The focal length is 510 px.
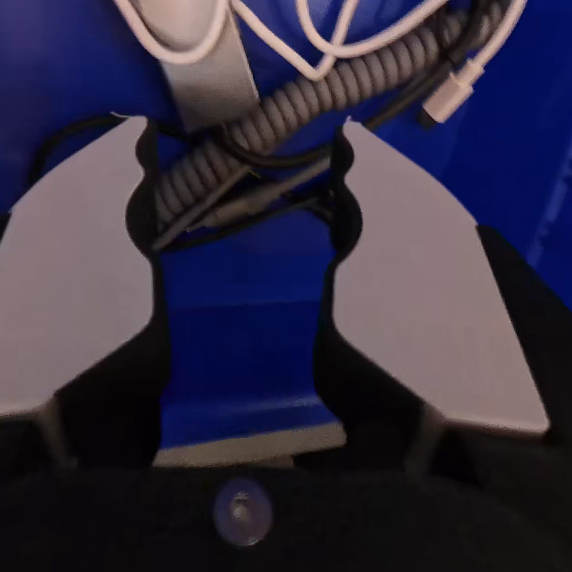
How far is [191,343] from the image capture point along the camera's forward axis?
0.648 feet

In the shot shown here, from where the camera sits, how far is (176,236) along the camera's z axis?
0.567 ft

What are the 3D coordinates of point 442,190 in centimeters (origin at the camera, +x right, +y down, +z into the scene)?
(3.1, -2.0, 10.2)

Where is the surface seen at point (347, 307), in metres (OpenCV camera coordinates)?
(0.009, 0.002, 0.079)

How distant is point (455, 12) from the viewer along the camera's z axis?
157 millimetres

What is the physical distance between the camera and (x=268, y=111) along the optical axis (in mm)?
157

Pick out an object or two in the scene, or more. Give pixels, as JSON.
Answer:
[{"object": "grey coiled cable", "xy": [326, 88]}]

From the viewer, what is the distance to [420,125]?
0.191 m

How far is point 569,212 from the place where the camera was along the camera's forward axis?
6.98 inches

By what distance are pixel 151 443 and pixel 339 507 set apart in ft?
0.404

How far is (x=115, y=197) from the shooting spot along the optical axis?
0.092 meters

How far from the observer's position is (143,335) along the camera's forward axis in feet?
0.238
